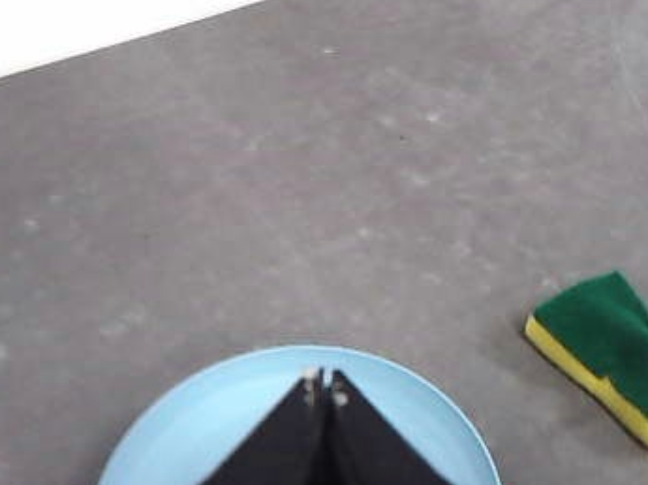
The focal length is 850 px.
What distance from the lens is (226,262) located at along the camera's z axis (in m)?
0.58

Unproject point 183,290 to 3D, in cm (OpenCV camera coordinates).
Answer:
(-9.3, 3.2, 56.5)

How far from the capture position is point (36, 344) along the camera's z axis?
533 mm

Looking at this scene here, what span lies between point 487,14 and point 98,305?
493 mm

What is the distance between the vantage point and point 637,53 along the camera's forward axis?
0.77m

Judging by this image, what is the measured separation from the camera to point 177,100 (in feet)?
2.42

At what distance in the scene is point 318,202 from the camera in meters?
0.63

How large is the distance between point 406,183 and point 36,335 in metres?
0.28

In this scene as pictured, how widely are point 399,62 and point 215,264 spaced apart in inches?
11.72

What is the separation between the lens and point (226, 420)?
1.558 ft

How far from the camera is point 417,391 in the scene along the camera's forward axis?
0.47m

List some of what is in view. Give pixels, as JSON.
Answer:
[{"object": "plate", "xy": [410, 431]}]

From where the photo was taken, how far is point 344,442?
105 mm

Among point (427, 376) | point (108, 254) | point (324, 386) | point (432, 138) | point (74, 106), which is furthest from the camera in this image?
point (74, 106)

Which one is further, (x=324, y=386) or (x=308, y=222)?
(x=308, y=222)

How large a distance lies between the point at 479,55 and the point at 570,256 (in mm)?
271

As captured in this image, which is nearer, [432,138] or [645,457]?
[645,457]

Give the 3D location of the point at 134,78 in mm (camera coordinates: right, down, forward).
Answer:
(-171, -148, 766)
